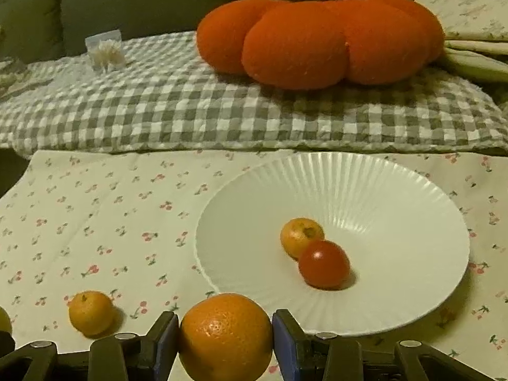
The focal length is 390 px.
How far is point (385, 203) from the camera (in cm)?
32.4
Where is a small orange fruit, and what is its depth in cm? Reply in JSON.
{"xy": [301, 236], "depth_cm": 29.6}
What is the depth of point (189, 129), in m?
0.48
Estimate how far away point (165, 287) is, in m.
0.31
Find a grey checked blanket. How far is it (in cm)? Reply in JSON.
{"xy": [173, 100], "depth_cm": 50.2}
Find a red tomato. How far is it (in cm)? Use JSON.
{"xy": [324, 264], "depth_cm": 26.8}
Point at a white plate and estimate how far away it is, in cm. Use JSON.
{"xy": [392, 189], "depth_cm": 32.5}
